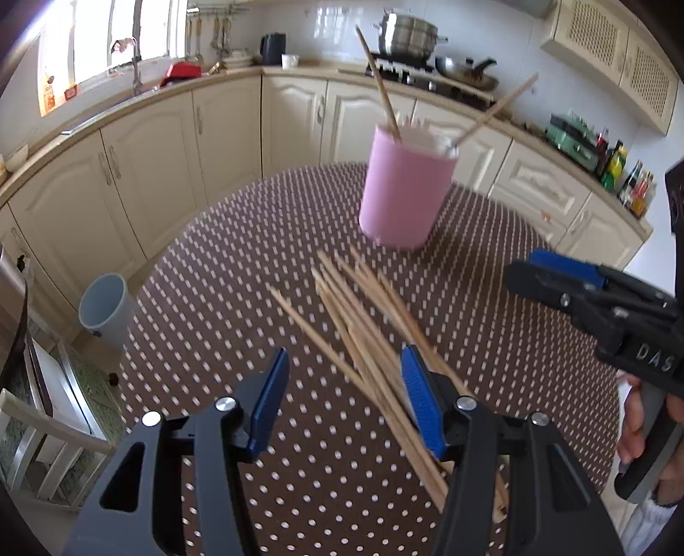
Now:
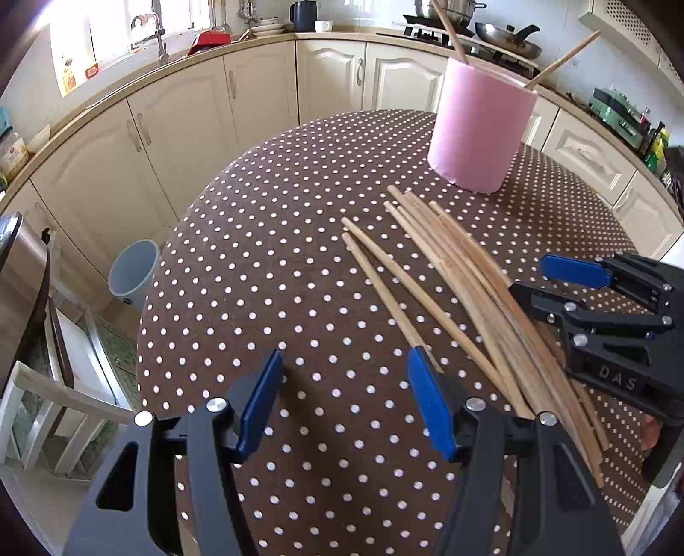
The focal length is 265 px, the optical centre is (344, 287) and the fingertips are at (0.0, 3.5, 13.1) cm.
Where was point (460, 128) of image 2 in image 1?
[381, 195]
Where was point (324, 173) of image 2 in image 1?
[266, 242]
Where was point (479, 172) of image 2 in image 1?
[402, 230]
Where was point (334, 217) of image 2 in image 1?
[270, 285]
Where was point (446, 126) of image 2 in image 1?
[371, 194]
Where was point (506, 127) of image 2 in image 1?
[425, 190]
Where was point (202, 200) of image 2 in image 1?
[172, 253]
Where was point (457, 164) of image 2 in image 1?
[380, 225]
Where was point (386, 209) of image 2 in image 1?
[313, 275]
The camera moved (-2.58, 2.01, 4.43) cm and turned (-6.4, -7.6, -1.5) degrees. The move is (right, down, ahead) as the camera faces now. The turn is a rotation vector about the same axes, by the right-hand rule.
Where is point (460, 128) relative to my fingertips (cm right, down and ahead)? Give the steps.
In image 1: (381, 195)
Lens distortion: too large to triangulate
Estimated depth ≈ 16.8 cm
Right of the camera ≈ 9.2 cm
Down from the camera ≈ -12.7 cm
Offset = (right, down, depth) − fingertips = (9.2, -12.7, 16.8) − (0.0, 3.5, 13.1) = (9.2, -16.2, 3.7) cm
If I closed now, would that point be between the fingertips? no
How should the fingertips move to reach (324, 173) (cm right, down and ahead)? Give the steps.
In image 1: (266, 242)
Lens distortion: too large to triangulate
Estimated depth ≈ 20.7 cm
Right of the camera ≈ -1.7 cm
Down from the camera ≈ -9.5 cm
Offset = (right, down, depth) − fingertips = (-1.7, -9.5, 20.7) − (0.0, 3.5, 13.1) = (-1.7, -13.0, 7.6) cm
If I closed now, would that point be between the fingertips? no
